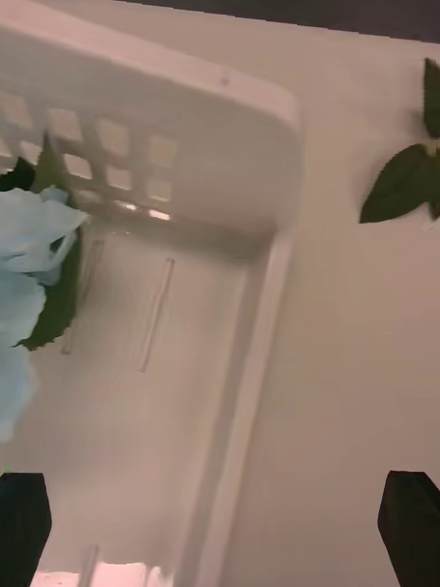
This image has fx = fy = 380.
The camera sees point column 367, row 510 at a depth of 0.260 m.
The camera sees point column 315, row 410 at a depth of 0.264 m.
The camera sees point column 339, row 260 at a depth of 0.282 m.
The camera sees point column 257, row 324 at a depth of 0.247 m.
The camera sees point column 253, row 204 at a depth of 0.221 m.
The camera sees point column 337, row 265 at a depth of 0.281 m.
